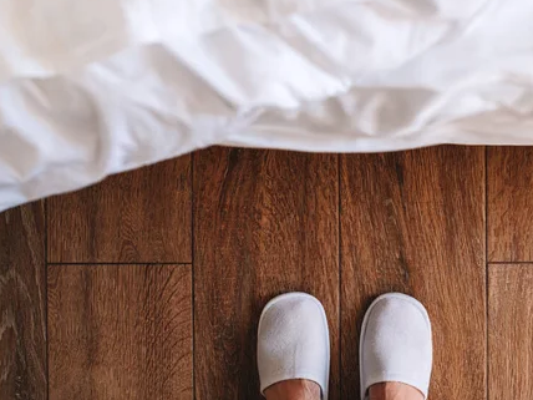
How far are the white slipper at [395, 347] and the light wood plank at [126, 218] from each other (cm)? Format: JSON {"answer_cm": 42}
What's the camera's distance to the white slipper at [395, 347] (cm)? Format: JSON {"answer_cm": 125}
